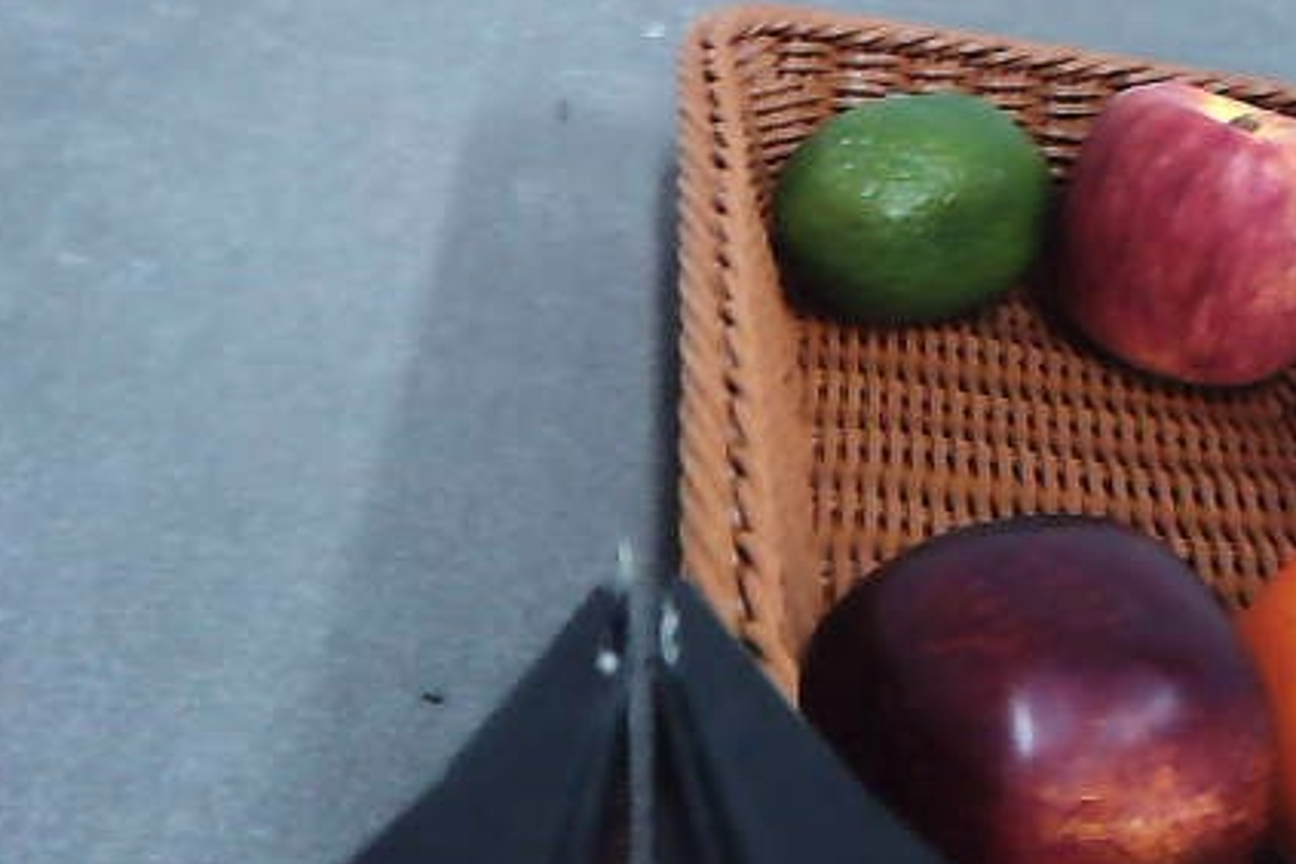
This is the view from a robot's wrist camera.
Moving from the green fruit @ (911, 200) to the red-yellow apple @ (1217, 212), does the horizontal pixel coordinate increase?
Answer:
Yes.
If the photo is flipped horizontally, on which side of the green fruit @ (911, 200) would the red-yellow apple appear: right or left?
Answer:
Left.
